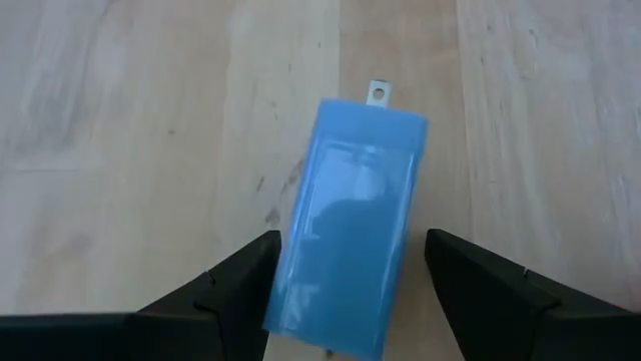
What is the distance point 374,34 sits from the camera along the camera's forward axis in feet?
0.424

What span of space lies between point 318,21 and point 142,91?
0.078m

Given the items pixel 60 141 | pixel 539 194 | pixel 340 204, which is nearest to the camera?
pixel 340 204

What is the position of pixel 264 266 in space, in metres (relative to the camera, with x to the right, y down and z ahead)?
(-0.015, 0.021, 0.084)

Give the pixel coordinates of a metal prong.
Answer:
(378, 94)

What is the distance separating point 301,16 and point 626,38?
4.84 inches

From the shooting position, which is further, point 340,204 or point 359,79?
point 359,79

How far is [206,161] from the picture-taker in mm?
124

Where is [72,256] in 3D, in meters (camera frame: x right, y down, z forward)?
(-0.094, 0.027, 0.120)

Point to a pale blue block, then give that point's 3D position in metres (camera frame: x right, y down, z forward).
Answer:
(345, 226), at (0.005, 0.011, 0.081)

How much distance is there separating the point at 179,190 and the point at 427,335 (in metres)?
0.101

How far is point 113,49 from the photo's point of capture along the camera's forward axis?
140mm

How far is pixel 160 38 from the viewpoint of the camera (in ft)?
0.455

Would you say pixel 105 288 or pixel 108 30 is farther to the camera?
pixel 108 30

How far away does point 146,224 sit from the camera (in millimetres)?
120

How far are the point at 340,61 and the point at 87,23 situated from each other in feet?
0.381

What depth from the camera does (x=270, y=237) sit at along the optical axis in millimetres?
99

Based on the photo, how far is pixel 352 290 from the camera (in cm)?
7.8

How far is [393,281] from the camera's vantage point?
79 mm
